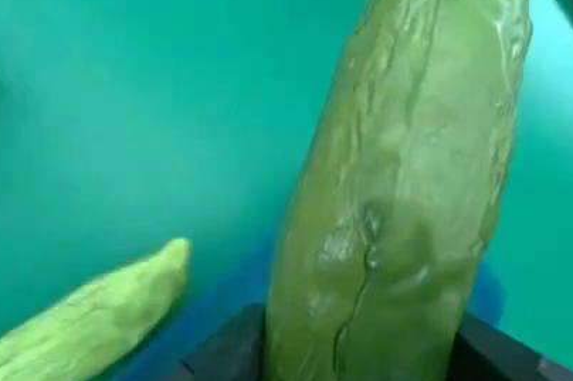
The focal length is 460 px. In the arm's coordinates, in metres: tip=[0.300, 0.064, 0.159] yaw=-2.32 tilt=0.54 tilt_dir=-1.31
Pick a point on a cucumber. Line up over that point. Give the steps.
Cucumber: pixel (400, 231)
Spot straight below the gripper: (350, 322)
Gap right in the picture ≈ -0.003 m
Gap up in the picture ≈ 0.018 m
Picture right, in the arm's axes = (cos(yaw), sin(yaw)) = (cos(-2.32), sin(-2.32)) = (-0.681, -0.732)
Picture up, in the arm's axes = (-sin(yaw), cos(yaw)) = (0.732, -0.681)
Move = gap right · picture right + gap up · picture up = -0.003 · (-0.681, -0.732) + 0.018 · (0.732, -0.681) = (0.015, -0.010) m
Target = tip + move = (0.300, 0.064) + (0.015, -0.010) = (0.315, 0.054) m
Distance to move = √(0.015² + (-0.010)²) = 0.018 m
Lined up to begin with (within 0.02 m)? 0.018 < 0.02, so yes
